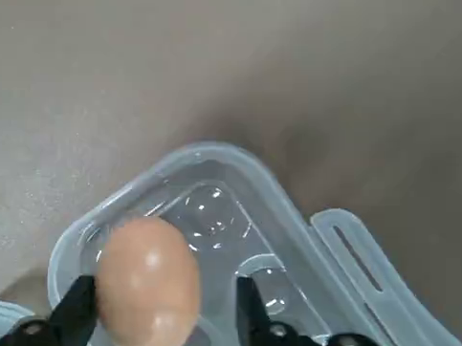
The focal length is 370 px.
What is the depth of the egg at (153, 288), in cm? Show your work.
Real size ≈ 3.9 cm
Edge pixels: (96, 292), (199, 285)
Size in the image = √((199 - 96)² + (292 - 285)²) = 103 px
Depth = focal length · real size / size in the image = 370 · 3.9 / 103 = 14.0 cm
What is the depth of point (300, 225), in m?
0.159
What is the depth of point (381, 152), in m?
0.170
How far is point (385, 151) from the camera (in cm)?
17.0
